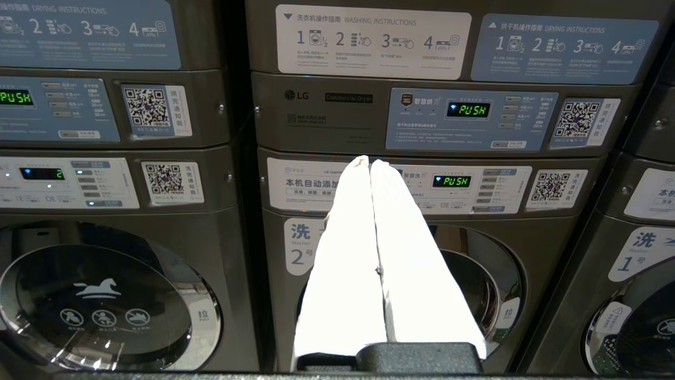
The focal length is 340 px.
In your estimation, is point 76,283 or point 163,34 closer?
point 163,34

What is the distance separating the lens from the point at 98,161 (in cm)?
59.5

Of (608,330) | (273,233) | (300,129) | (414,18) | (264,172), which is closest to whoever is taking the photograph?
(414,18)

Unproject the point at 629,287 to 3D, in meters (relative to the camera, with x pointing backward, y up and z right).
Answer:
(-0.773, -0.212, 0.656)

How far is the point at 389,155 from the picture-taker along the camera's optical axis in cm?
60.4

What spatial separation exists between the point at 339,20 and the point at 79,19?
1.219ft

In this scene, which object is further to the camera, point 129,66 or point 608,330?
point 608,330

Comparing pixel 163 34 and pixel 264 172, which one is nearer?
pixel 163 34

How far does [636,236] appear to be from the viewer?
0.705 metres

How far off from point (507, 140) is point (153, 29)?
592 millimetres

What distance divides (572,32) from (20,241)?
106.2 centimetres

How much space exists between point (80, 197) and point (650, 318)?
1.269 meters

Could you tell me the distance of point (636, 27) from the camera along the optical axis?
20.71 inches

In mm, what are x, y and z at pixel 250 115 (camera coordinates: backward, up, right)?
(-652, 149, -167)

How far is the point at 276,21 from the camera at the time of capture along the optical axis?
50.1 centimetres

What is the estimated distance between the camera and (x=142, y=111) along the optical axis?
563 millimetres

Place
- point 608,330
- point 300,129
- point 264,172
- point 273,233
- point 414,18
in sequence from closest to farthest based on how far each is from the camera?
1. point 414,18
2. point 300,129
3. point 264,172
4. point 273,233
5. point 608,330

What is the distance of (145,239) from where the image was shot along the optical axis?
695 millimetres

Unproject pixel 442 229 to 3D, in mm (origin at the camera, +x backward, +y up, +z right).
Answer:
(-703, -73, 212)

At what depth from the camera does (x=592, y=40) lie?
1.734 ft

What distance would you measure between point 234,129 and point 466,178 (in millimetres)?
435

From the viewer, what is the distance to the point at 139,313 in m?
0.804

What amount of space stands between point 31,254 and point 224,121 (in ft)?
1.677
